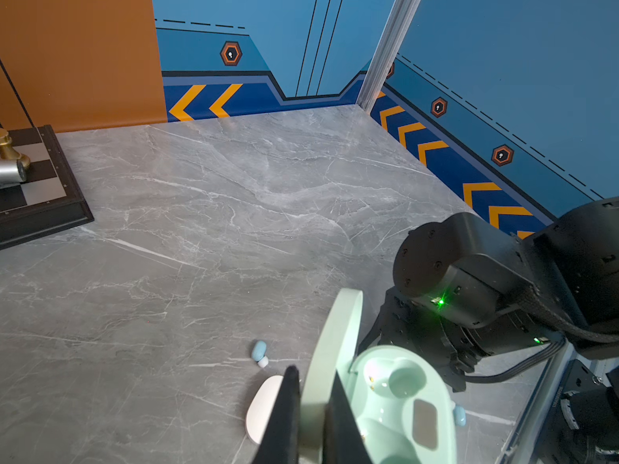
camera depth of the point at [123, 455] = 0.24 m
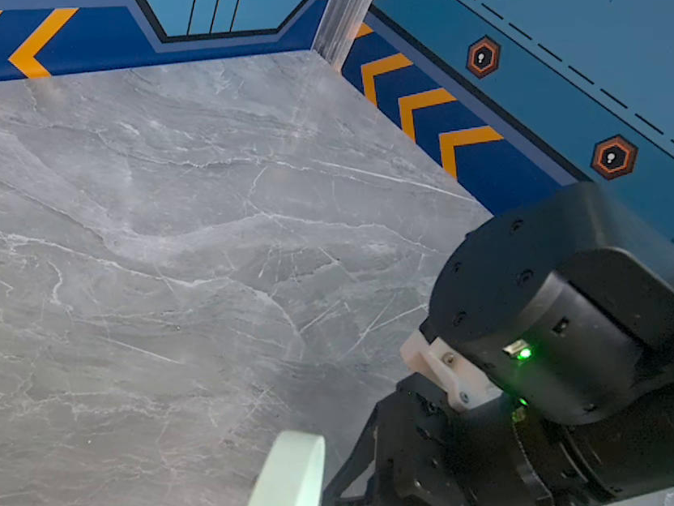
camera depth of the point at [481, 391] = 0.32 m
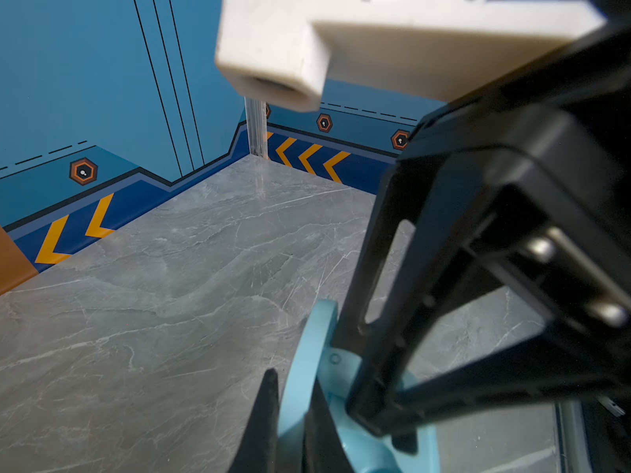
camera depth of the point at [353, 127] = 0.66 m
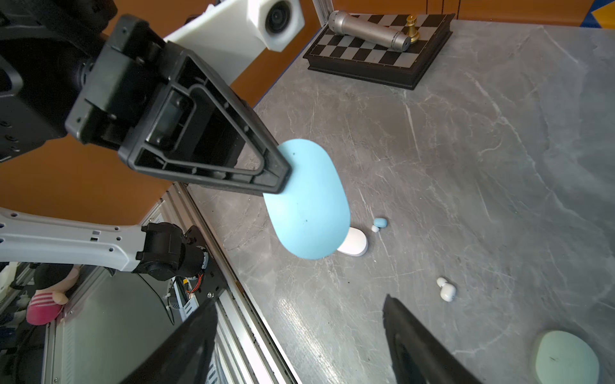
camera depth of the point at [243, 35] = 0.15 m
